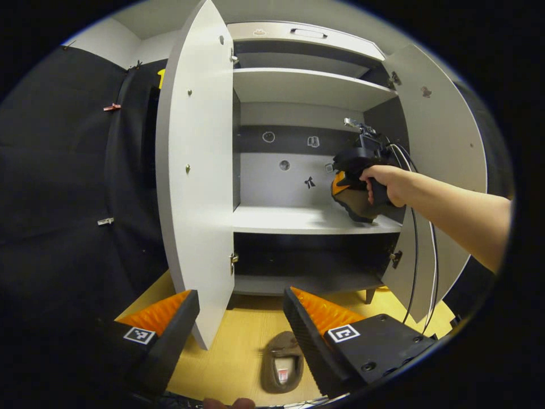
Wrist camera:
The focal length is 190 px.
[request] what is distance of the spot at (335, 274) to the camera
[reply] It's roughly 20.1 inches from the lens.
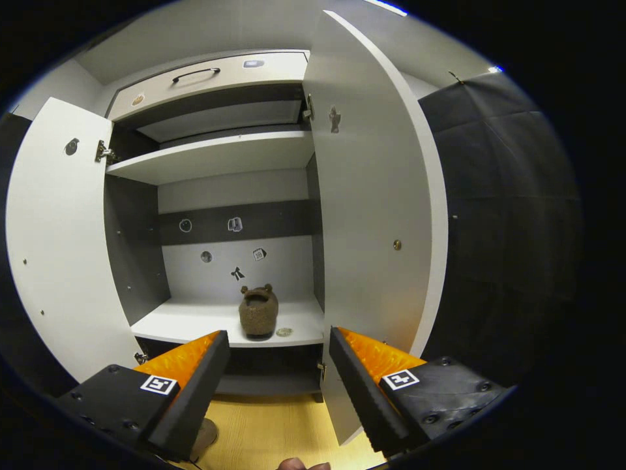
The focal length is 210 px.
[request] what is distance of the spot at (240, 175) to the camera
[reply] It's roughly 24.0 inches from the lens.
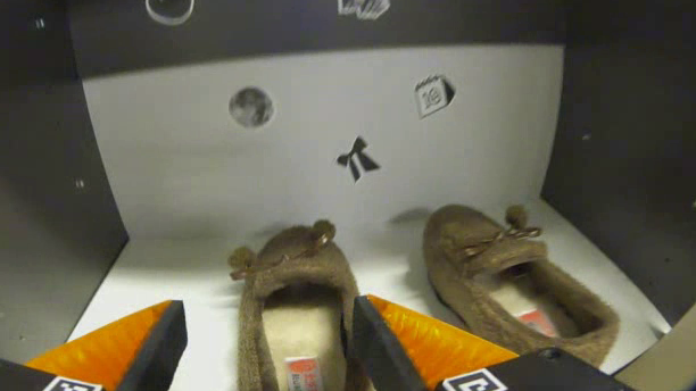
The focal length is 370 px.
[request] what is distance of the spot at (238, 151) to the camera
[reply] It's roughly 12.6 inches from the lens.
